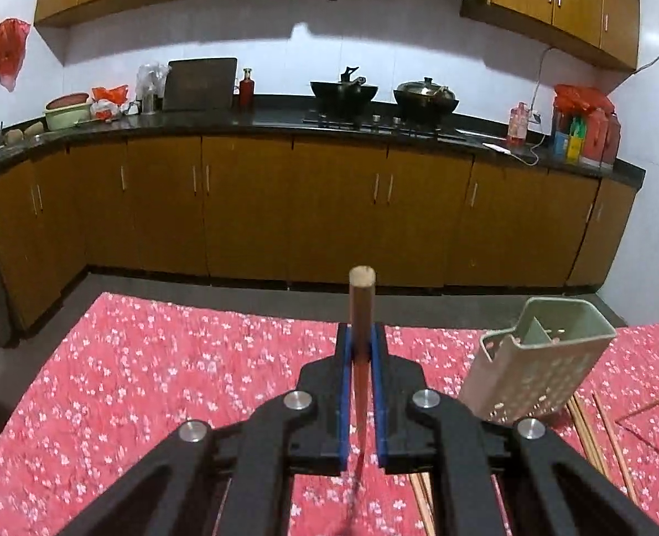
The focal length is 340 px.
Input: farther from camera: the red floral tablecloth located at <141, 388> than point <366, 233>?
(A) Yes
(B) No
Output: (B)
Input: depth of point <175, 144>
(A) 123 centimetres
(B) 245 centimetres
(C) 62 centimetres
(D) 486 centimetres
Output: (A)
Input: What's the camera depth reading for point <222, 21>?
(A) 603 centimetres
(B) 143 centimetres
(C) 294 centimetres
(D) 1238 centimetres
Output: (B)
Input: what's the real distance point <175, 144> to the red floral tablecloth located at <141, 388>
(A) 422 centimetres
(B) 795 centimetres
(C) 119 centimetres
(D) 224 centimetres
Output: (C)
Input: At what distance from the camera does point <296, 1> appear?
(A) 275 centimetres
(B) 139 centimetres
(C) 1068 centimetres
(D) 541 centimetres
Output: (B)
